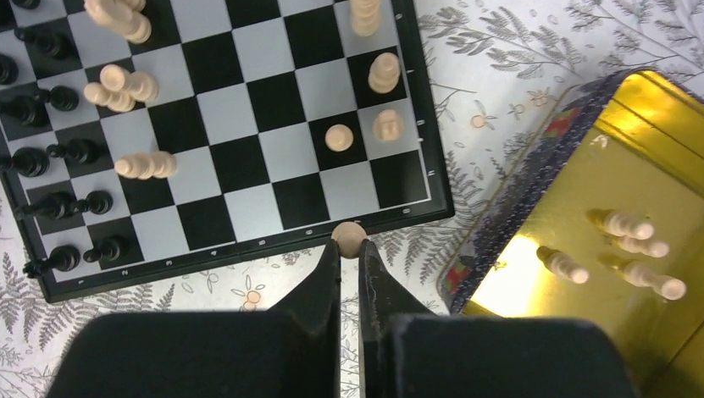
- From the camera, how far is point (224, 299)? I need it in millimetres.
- about 261mm
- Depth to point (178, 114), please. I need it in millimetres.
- about 228mm
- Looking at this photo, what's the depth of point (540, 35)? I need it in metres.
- about 0.231m
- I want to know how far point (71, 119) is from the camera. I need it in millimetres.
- about 231mm
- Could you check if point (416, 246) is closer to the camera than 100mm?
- no
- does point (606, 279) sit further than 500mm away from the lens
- no
